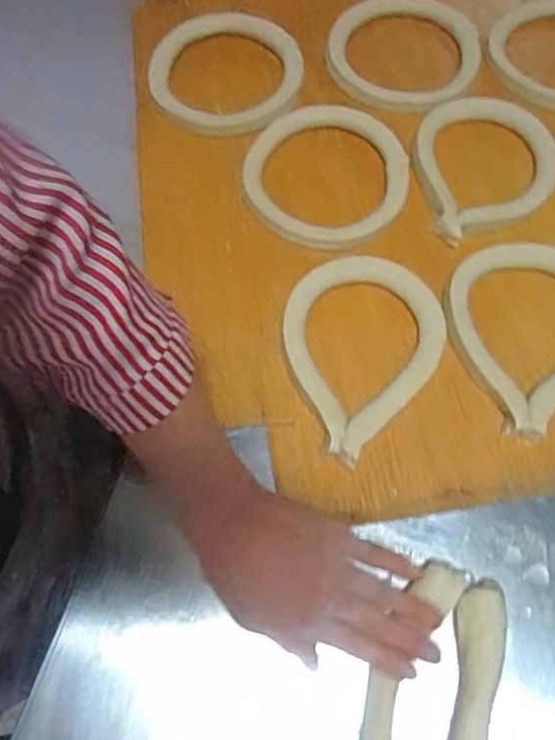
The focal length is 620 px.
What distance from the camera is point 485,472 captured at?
492 mm

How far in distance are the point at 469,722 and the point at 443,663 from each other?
3.7cm

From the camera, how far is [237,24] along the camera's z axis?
64.2cm

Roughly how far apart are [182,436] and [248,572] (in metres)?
0.10

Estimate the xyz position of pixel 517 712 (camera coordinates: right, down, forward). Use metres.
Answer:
(0.164, 0.229, 0.452)

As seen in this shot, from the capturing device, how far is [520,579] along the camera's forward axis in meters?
0.47

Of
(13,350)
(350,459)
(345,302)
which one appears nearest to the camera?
(13,350)

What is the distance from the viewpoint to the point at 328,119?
1.925 ft

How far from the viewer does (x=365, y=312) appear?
533 millimetres

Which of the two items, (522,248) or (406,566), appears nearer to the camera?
(406,566)

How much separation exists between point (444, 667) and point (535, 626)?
0.253 feet

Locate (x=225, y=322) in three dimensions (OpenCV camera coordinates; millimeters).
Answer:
(-46, -45, 556)

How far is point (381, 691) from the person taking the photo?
0.45 meters

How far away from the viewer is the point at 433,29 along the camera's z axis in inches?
25.69

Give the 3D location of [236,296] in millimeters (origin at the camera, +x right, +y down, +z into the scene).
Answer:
(-37, -70, 564)

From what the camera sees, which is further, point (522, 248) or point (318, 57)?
point (318, 57)

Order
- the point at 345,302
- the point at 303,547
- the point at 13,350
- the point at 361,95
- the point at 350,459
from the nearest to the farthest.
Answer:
the point at 13,350, the point at 303,547, the point at 350,459, the point at 345,302, the point at 361,95

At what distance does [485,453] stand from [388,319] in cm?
13.1

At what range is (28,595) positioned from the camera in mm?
481

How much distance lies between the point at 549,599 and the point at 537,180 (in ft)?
1.20

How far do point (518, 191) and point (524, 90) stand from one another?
0.13m

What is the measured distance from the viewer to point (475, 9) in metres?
0.74

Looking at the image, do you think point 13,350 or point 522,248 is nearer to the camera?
point 13,350
